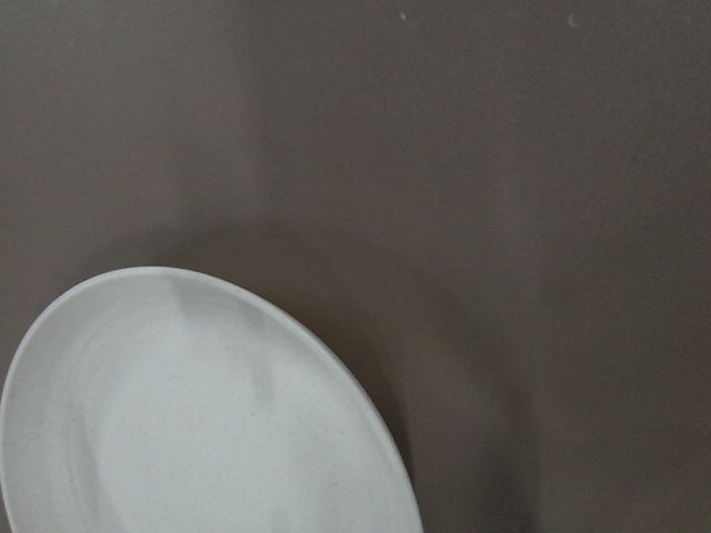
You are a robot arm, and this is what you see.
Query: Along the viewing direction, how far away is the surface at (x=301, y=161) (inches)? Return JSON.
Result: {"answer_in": 7.4}
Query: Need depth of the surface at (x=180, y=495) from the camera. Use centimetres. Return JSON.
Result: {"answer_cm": 22.8}
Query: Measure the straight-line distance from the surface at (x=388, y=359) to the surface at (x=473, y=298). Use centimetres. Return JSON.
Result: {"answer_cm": 3.9}
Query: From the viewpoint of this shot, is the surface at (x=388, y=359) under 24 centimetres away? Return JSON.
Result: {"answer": true}
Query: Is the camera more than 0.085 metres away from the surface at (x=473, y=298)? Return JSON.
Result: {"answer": true}
